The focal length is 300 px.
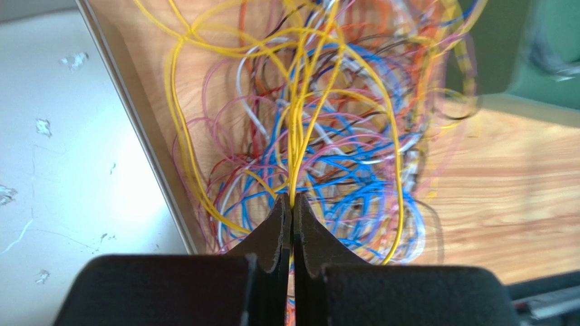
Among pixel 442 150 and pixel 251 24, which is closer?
pixel 251 24

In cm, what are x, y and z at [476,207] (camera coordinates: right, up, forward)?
(17.7, -4.0, 28.5)

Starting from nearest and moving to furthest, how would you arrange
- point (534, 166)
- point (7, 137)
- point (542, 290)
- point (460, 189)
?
point (7, 137), point (460, 189), point (534, 166), point (542, 290)

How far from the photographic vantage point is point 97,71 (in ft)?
0.590

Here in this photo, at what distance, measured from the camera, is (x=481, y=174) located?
0.280m

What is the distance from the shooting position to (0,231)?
177mm

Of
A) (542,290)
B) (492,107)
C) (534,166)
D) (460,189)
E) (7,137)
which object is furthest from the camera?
(542,290)

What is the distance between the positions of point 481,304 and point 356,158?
167mm

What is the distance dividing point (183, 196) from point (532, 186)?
1.112ft

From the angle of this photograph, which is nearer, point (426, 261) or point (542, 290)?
point (426, 261)

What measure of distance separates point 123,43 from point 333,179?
15.9 centimetres

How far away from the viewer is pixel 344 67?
19.4cm

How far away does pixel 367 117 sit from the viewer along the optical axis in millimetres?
206

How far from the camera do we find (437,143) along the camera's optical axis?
0.260m

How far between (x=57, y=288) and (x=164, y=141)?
117 mm

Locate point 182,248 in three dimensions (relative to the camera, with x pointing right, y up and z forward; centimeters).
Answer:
(-8.0, -5.9, 21.0)

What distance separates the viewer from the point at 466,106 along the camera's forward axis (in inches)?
10.22

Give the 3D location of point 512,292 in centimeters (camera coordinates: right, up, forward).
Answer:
(24.5, -14.2, 32.6)

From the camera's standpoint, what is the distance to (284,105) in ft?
0.675

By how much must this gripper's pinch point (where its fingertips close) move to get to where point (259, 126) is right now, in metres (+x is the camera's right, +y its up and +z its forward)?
(-0.023, 0.046, 0.052)

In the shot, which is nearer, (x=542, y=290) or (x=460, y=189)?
(x=460, y=189)

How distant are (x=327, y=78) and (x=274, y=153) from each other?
0.203 feet

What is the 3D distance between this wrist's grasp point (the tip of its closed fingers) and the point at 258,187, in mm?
70

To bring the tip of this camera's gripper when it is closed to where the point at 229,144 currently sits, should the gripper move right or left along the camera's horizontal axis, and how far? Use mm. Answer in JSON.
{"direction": "left", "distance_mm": 46}

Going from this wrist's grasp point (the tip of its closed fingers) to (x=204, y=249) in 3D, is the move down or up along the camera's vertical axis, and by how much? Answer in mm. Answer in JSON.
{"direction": "down", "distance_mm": 41}

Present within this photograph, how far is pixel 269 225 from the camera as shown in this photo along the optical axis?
10.1cm

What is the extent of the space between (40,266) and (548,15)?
18.09 inches
